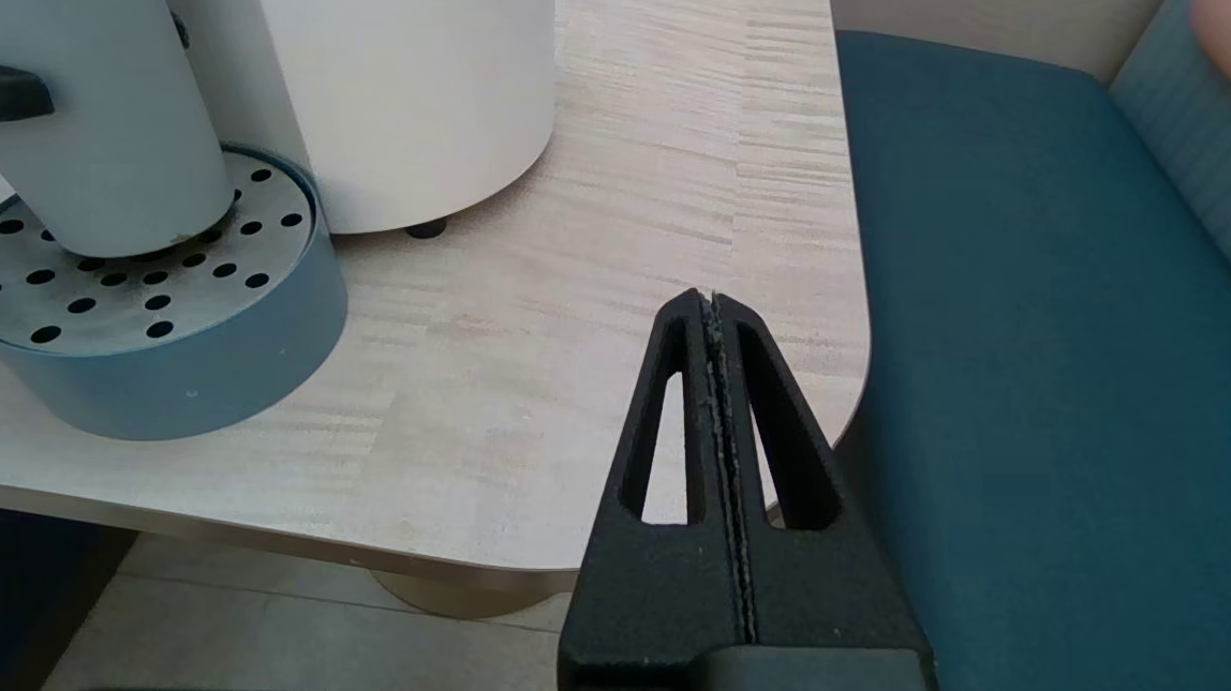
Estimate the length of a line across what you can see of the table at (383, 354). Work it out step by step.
Physical size ~ 42.0 cm
Edges: (63, 514), (844, 125)
Size in pixels = sqrt((844 - 63)**2 + (514 - 125)**2) = 873 px
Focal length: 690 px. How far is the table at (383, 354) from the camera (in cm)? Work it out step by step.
Depth = focal length * physical size / size in pixels = 690 * 42.0 / 873 = 33.2 cm
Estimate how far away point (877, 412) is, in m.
0.666
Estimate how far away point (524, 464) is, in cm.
25.5
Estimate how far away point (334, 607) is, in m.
0.960
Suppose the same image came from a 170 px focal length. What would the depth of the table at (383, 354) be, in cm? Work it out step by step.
Depth = focal length * physical size / size in pixels = 170 * 42.0 / 873 = 8.2 cm
